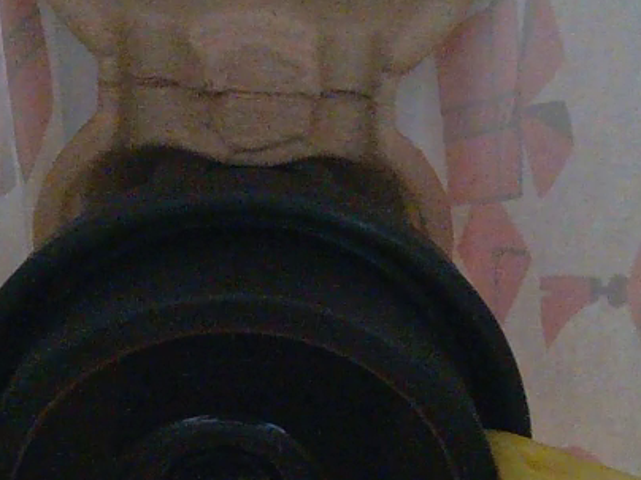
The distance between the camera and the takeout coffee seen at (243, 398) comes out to 75 mm.
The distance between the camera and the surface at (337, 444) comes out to 78 mm.
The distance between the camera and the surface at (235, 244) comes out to 80 mm.
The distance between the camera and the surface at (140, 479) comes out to 74 mm.
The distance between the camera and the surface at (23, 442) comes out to 69 mm.
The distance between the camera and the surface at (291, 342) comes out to 73 mm.
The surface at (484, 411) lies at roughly 96 mm from the camera.
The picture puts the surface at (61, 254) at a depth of 80 mm.
